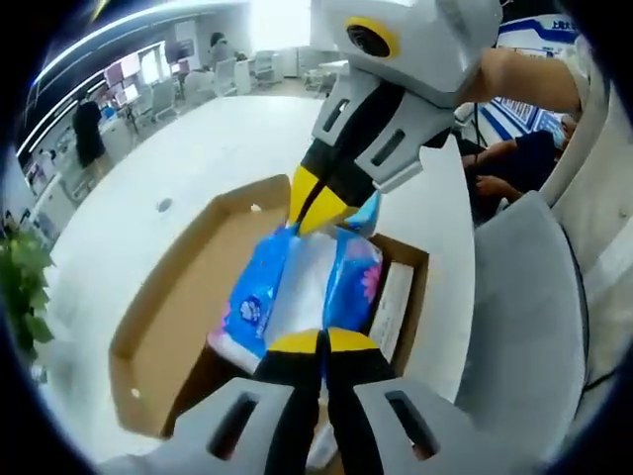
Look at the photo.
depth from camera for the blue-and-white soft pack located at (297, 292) ~5.5 in.
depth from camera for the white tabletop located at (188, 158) ~18.0 in.
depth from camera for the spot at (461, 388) ~7.6 in.
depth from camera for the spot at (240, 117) ~24.3 in.
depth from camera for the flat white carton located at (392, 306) ~7.4 in.
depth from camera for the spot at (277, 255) ~5.6 in.
